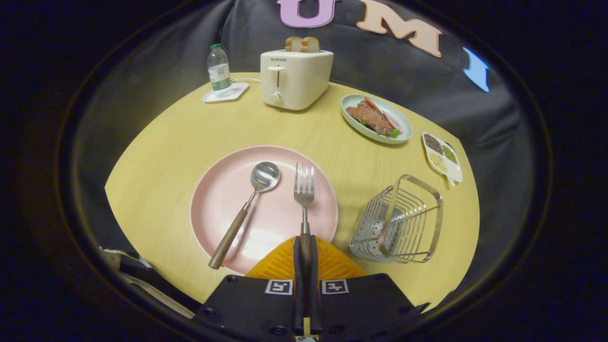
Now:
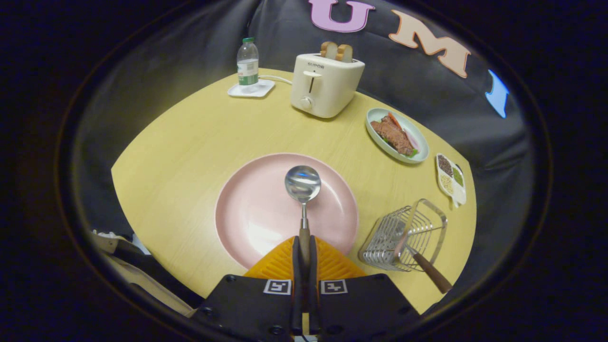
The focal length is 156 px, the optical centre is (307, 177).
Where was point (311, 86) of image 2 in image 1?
[278, 80]
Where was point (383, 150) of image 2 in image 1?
[361, 134]
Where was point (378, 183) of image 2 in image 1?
[360, 168]
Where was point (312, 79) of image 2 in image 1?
[278, 73]
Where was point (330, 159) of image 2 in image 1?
[304, 148]
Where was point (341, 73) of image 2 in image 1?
[304, 64]
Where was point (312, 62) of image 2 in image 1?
[275, 57]
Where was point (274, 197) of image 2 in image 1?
[248, 193]
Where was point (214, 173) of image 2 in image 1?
[192, 176]
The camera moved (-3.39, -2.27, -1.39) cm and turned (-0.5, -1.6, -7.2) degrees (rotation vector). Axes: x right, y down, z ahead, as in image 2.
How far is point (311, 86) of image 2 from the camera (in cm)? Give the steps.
In image 1: (278, 80)
Lens distortion: too large to triangulate
Estimated depth ≈ 28.1 cm
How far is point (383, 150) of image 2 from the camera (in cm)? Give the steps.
In image 1: (361, 134)
Lens distortion: too large to triangulate
Estimated depth ≈ 33.4 cm
